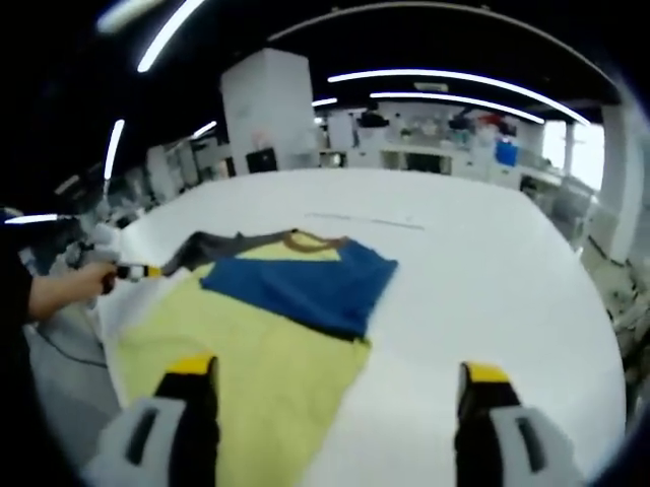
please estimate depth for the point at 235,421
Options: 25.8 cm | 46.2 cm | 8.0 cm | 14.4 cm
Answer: 14.4 cm
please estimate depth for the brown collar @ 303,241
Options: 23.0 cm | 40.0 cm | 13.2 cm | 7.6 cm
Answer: 40.0 cm
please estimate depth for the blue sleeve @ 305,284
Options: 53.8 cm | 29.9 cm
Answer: 29.9 cm
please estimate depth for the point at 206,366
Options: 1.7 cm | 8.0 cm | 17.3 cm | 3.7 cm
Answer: 8.0 cm
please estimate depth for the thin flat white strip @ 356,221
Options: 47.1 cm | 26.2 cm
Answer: 47.1 cm
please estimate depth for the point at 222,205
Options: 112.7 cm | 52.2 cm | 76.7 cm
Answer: 76.7 cm
